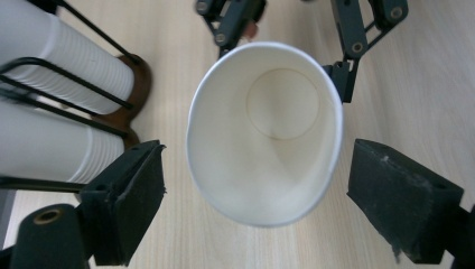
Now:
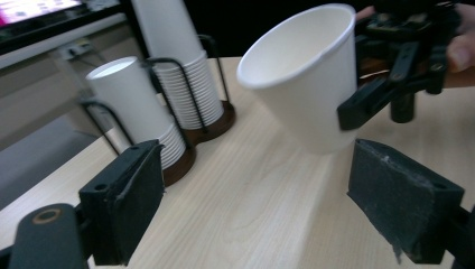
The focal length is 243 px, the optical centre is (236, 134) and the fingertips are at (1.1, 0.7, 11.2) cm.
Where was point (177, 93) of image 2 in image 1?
[66, 90]
